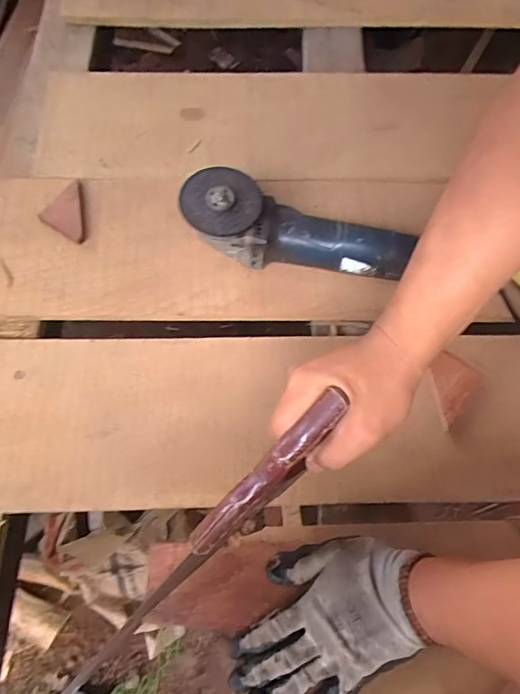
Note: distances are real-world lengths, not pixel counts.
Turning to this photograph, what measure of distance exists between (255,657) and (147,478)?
18.3cm

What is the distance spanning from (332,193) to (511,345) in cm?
28.6

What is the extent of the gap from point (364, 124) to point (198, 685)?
1.16 meters

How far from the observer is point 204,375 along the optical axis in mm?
500

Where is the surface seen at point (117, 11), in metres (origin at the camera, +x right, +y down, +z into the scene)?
(-0.216, -0.511, 0.700)

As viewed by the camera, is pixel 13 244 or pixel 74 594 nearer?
pixel 13 244

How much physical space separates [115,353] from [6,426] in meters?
0.13

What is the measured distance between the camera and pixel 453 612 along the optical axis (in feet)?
1.03

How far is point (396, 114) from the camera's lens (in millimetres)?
643

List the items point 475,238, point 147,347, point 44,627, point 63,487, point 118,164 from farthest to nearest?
point 44,627 > point 118,164 > point 147,347 > point 63,487 > point 475,238

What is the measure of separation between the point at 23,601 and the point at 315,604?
91.2 cm

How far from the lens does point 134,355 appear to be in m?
0.51

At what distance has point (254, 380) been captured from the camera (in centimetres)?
49.6

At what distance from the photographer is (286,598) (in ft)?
1.35

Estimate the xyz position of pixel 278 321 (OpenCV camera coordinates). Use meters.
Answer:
(0.021, -0.030, 0.541)

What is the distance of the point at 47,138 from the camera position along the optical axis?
1.984 ft

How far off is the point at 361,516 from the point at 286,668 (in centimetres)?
14.9

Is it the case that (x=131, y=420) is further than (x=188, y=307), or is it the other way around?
(x=188, y=307)

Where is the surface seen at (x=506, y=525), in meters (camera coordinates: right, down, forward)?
(0.243, 0.176, 0.454)

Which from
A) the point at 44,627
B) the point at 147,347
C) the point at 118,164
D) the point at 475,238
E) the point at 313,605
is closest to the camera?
the point at 475,238

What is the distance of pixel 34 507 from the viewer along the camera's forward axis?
447 mm

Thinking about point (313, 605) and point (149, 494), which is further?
point (149, 494)

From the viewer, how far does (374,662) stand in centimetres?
37.1
